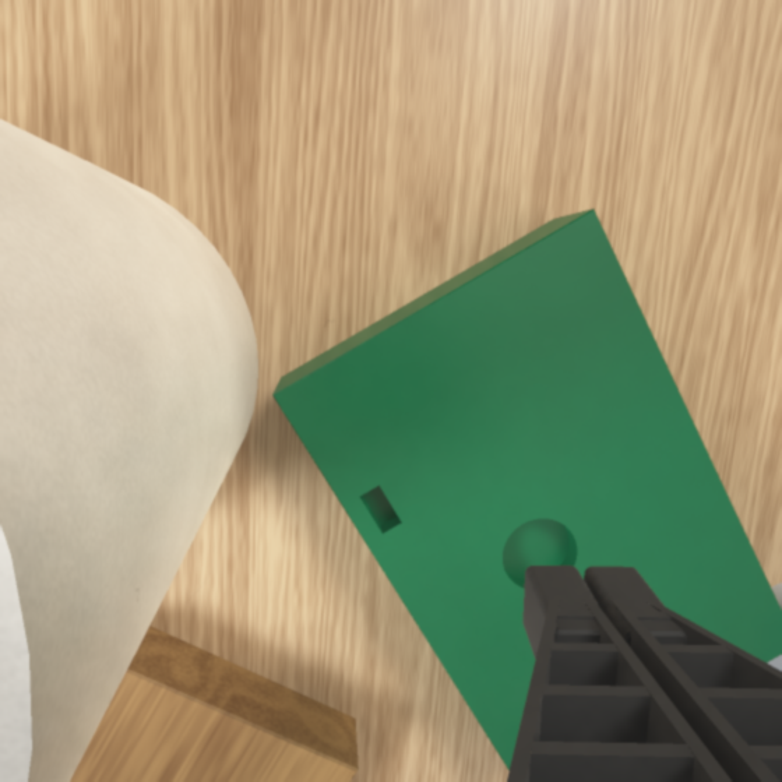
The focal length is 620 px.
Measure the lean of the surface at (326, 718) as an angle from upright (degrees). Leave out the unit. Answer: 0
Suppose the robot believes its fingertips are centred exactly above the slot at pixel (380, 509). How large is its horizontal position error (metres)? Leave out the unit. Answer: 0.03
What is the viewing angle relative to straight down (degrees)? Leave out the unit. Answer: 12
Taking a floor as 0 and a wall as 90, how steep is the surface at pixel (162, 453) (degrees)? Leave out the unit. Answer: 90
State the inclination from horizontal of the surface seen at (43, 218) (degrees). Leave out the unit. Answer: 90
